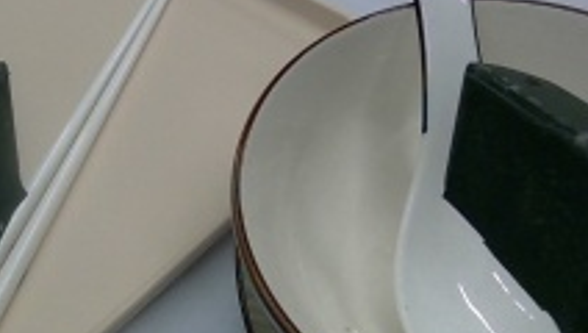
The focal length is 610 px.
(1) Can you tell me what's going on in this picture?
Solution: A dark gripper is close to a white spoon resting in a pale, dark-rimmed bowl, with a beige tray and thin white sticks off to the left.
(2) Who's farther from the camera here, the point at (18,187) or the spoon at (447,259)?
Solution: The spoon at (447,259)
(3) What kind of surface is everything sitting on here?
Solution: It looks like a plain, pale grayish-white surface.
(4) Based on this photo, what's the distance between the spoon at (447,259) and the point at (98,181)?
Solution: 4.9 in
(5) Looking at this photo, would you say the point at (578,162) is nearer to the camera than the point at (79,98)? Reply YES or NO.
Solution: YES
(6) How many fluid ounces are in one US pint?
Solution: There are 16 US fluid ounces in one US pint.
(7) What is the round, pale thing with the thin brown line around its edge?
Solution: It's a bowl.
